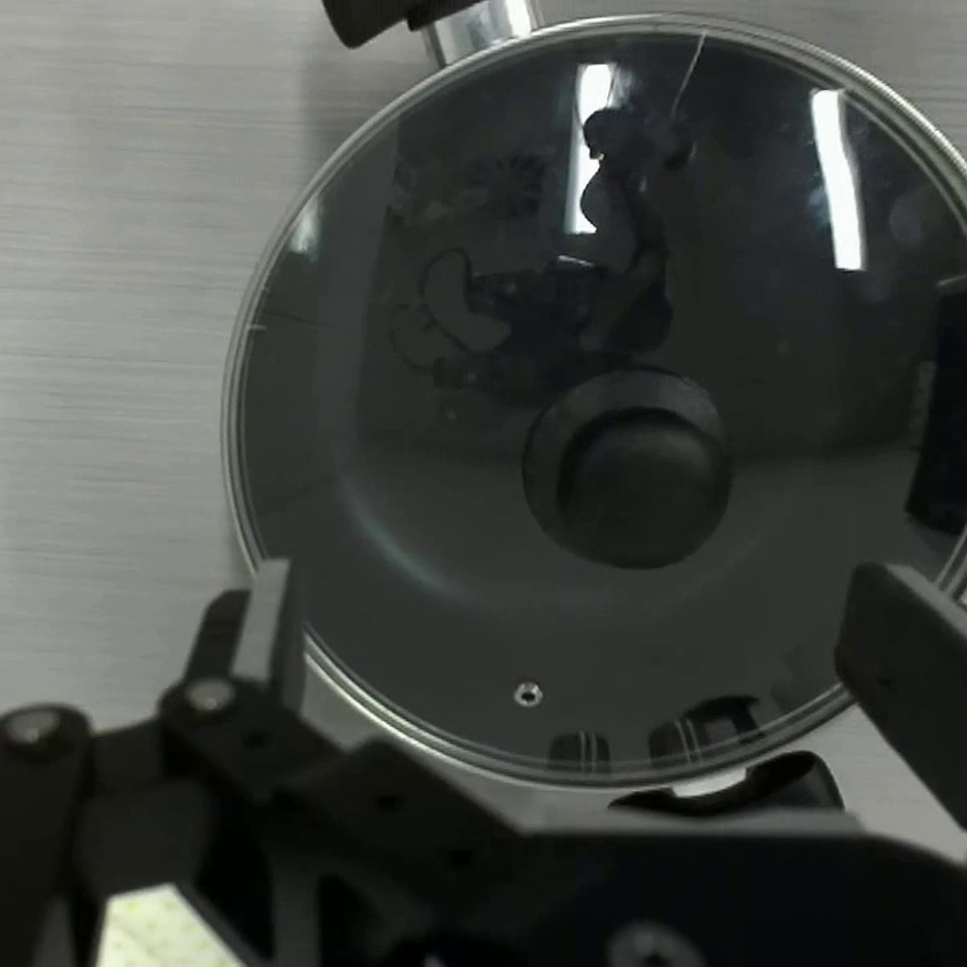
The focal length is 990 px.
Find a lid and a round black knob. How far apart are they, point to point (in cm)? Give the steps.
Lid: pixel (630, 391), depth ≈ 27.9 cm
Round black knob: pixel (625, 447), depth ≈ 26.9 cm
Difference in the image plane ≈ 1.7 cm
Depth difference = 27.9 - 26.9 = 1.0 cm
Straight-line distance = sqrt(difference in the image plane^2 + depth difference^2) = sqrt(1.7^2 + 1.0^2) = 2.0 cm
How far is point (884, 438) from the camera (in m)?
0.320
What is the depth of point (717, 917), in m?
0.087
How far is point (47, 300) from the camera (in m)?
0.425
